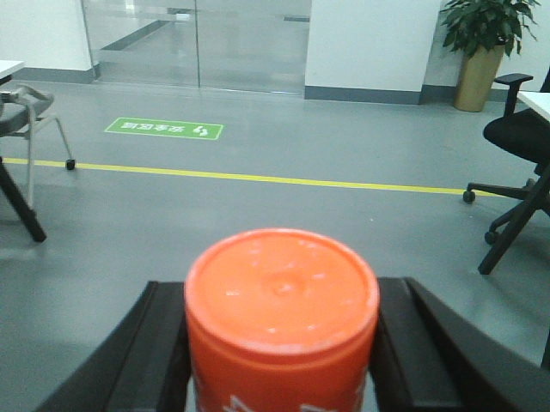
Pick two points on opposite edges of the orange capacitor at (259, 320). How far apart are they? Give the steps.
Physical size ≈ 4.3 cm
Opposite edges: (186, 320), (377, 320)
Size in the image = 377 - 186 = 191 px
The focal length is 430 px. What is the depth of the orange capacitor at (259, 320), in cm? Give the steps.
Depth = focal length * physical size / size in the image = 430 * 4.3 / 191 = 9.7 cm
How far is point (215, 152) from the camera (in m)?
2.637
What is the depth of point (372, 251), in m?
1.820
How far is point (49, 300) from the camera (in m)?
1.504
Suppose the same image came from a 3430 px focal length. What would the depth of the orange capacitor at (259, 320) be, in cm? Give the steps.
Depth = focal length * physical size / size in the image = 3430 * 4.3 / 191 = 77.2 cm
